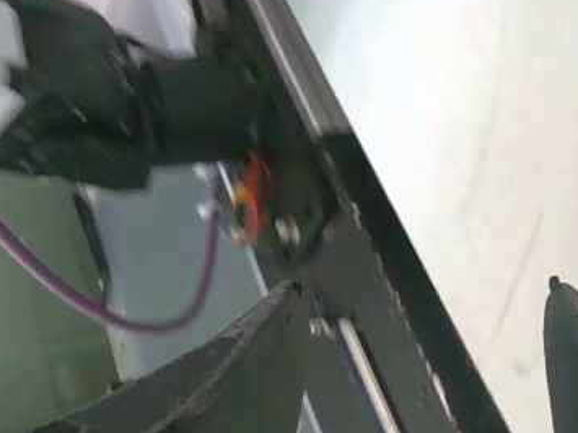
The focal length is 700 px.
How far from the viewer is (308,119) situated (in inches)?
14.72

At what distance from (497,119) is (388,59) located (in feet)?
0.250

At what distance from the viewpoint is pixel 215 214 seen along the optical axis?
505 millimetres

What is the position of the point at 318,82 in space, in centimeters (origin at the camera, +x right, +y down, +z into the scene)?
(1.7, -7.1, 37.7)

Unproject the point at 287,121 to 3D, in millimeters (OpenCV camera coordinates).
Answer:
(1, -52, 390)

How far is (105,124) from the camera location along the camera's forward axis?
14.19 inches

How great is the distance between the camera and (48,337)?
1.781 metres

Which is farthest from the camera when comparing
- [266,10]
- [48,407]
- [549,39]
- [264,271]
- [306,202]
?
[48,407]

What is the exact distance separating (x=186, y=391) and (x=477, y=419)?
22.2 centimetres

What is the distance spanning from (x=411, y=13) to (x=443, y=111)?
4.6 centimetres

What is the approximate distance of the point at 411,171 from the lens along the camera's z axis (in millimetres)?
305

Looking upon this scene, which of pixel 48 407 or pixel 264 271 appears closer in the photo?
pixel 264 271

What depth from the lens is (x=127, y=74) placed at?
375 millimetres

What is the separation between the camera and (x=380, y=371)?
343mm

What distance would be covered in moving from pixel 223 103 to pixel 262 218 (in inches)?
2.79

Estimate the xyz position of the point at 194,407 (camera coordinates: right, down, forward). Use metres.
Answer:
(-0.010, 0.022, 0.085)

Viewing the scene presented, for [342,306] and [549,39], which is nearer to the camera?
[549,39]

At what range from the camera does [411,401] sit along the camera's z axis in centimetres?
32.1

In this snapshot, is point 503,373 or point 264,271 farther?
point 264,271

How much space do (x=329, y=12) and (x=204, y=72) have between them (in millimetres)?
83

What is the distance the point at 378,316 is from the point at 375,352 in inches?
0.76

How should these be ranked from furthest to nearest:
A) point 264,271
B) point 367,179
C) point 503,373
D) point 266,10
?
point 264,271, point 266,10, point 367,179, point 503,373

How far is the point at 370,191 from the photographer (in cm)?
34.2
